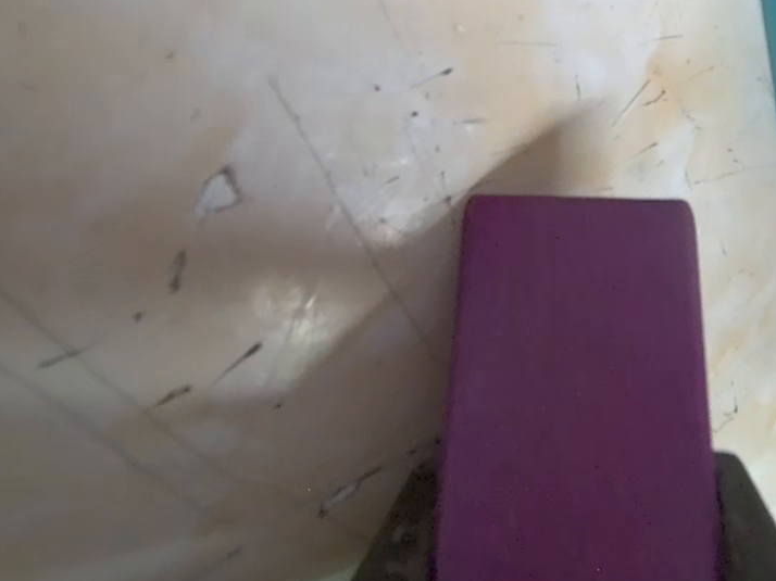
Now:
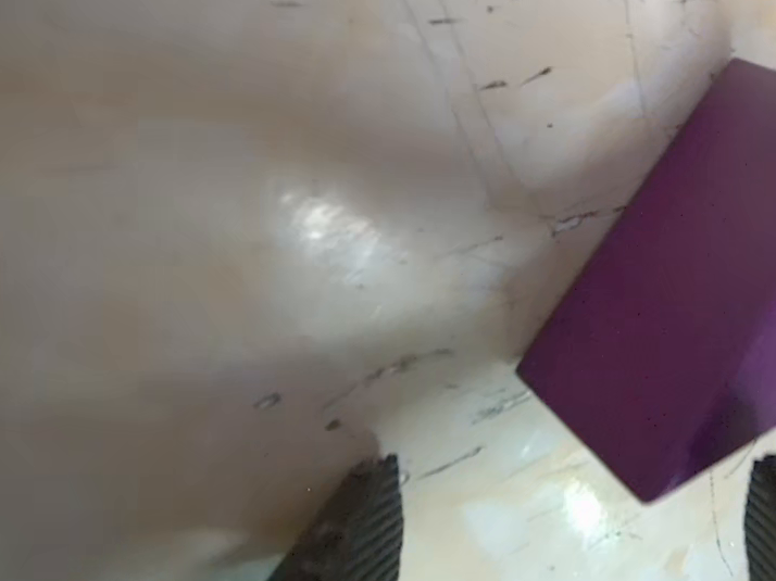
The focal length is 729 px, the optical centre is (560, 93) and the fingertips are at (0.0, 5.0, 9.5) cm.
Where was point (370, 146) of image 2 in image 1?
out of view
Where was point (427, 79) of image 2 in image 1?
[59, 428]
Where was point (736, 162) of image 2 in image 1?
[511, 358]
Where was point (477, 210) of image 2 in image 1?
[189, 539]
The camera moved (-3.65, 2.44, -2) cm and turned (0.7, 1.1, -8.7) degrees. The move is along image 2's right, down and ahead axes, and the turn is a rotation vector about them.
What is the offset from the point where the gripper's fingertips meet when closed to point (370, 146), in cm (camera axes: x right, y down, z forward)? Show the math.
Match in image 1: out of view, so can't triangulate
Estimated depth ≈ 8.5 cm
Right of the camera = (x - centre x) × depth / focal length = (370 - 560) × 8.5 / 729 = -2.2 cm
Down from the camera = (y - centre y) × depth / focal length = (146 - 93) × 8.5 / 729 = 0.6 cm
Offset = (right, down, depth) - fingertips = (-2.2, 0.6, 8.5) - (0.0, 5.0, 9.5) = (-2.2, -4.4, -1.0) cm
Between the fingers? no
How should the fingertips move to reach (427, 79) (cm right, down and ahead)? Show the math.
Match in image 1: (59, 428)
Lens distortion: small
Without the rotation = (59, 428) rotated by (-0.7, -1.1, 8.7) degrees = (-11, 361)
Shift in x = -11 - 427 = -438 px
Pixels from centre = -11 - 560 = -571 px
Depth = (focal length × move right - pixels from centre × move ahead) / shift = (729 × (-3.65) - (-571) × (-2)) / (-438) = (-2660.85 - 1142) / (-438) = -3802.85 / (-438) = 8.7 cm
Right of the camera = (x - centre x) × depth / focal length = (427 - 560) × 8.7 / 729 = -1.6 cm
Down from the camera = (y - centre y) × depth / focal length = (79 - 93) × 8.7 / 729 = -0.2 cm
Offset = (right, down, depth) - fingertips = (-1.6, -0.2, 8.7) - (0.0, 5.0, 9.5) = (-1.6, -5.2, -0.8) cm
Between the fingers? no
